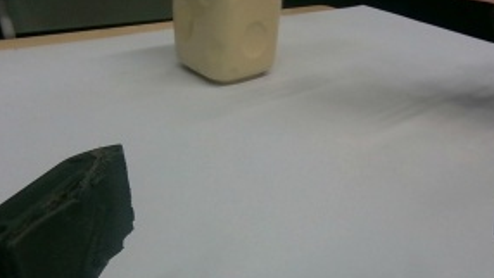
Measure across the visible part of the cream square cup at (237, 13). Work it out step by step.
True size: about 9.9 cm
Edges: (173, 13), (278, 13)
Size in pixels = 278 - 173 = 105 px
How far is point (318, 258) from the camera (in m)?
0.192
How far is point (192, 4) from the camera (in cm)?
33.1
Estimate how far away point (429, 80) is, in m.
0.432
